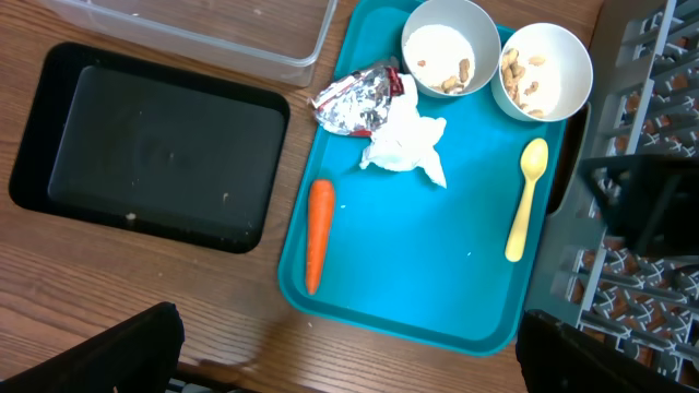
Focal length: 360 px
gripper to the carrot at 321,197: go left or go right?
left
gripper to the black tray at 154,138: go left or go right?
left
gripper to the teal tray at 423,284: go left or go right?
right
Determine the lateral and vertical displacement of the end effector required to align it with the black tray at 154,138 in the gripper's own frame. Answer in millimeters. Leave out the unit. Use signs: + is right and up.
[-233, -49]
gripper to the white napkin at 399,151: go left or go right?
right
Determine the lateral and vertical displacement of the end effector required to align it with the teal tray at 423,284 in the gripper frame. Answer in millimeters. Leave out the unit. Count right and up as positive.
[90, -219]
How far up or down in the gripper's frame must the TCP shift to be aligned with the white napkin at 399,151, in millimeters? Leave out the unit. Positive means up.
-62
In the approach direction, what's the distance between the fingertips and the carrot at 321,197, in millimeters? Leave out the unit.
296
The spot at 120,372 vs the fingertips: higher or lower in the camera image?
lower
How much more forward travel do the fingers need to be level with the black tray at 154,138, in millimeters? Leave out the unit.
337
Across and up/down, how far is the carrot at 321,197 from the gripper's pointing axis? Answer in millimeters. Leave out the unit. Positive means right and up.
[-33, -107]
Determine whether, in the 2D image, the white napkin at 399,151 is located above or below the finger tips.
above
